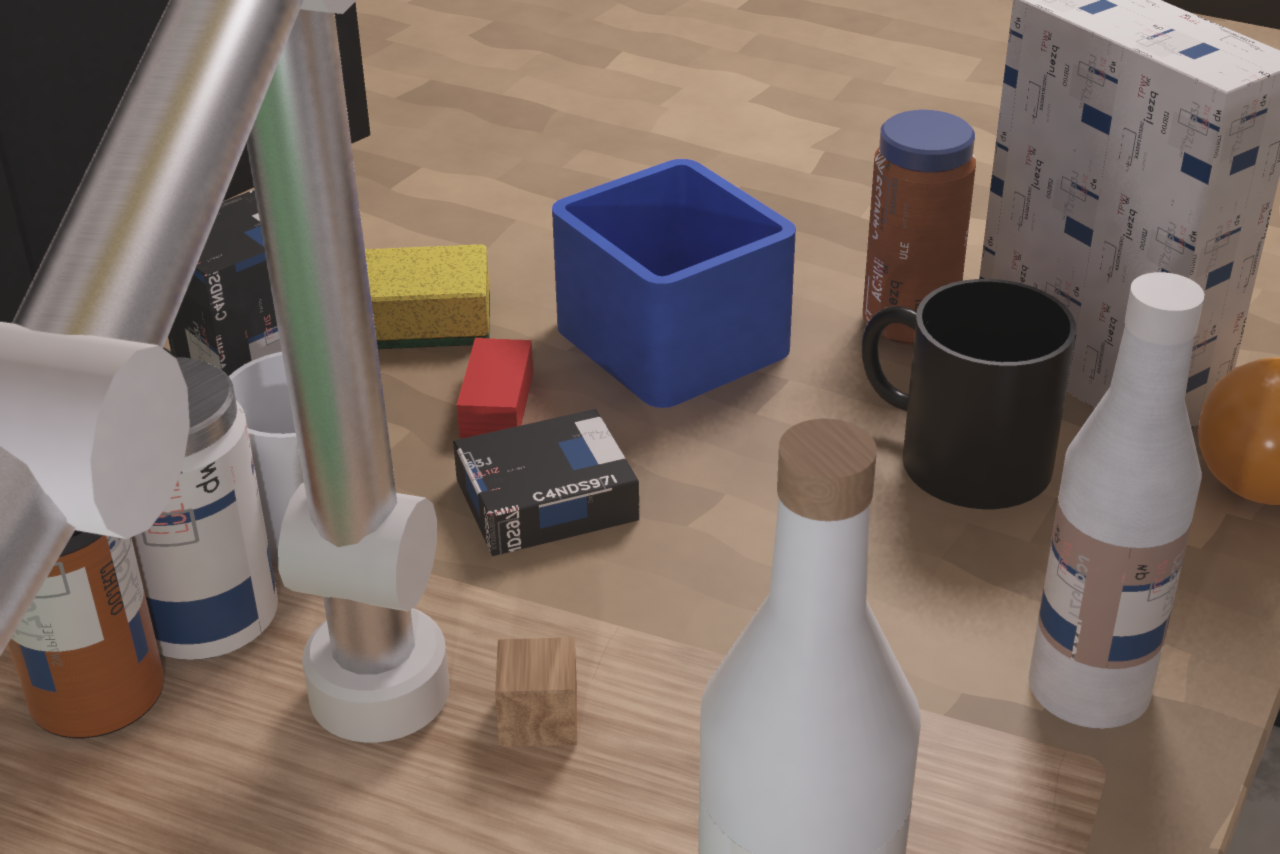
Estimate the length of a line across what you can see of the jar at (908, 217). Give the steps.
Actual size ≈ 5.9 cm
Edges: (870, 214), (968, 222)
Apparent size = √((968 − 870)² + (222 − 214)²) = 98 px
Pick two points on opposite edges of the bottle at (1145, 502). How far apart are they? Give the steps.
Actual size ≈ 5.8 cm
Edges: (1060, 488), (1193, 511)
Apparent size = √((1193 − 1060)² + (511 − 488)²) = 135 px
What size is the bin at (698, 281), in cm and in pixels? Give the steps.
Actual size ≈ 15.0 cm
Edges: (556, 288), (793, 277)
Apparent size = √((793 − 556)² + (288 − 277)²) = 237 px
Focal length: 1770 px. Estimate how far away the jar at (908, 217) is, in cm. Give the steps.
Distance = focal length × actual size ÷ apparent size = 1770 × 5.9 ÷ 98 = 106.6 cm
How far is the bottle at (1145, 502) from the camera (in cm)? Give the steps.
Distance = focal length × actual size ÷ apparent size = 1770 × 5.8 ÷ 135 = 76.0 cm
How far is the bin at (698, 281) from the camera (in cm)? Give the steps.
Distance = focal length × actual size ÷ apparent size = 1770 × 15.0 ÷ 237 = 112.0 cm
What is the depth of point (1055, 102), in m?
0.999
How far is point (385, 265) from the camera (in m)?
1.133
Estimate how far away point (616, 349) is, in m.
1.081
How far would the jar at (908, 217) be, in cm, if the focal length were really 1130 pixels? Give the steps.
Distance = focal length × actual size ÷ apparent size = 1130 × 5.9 ÷ 98 = 68.0 cm
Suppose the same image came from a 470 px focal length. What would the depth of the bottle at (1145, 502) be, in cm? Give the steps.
Distance = focal length × actual size ÷ apparent size = 470 × 5.8 ÷ 135 = 20.2 cm
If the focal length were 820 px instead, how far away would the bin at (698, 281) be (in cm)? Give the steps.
Distance = focal length × actual size ÷ apparent size = 820 × 15.0 ÷ 237 = 51.9 cm
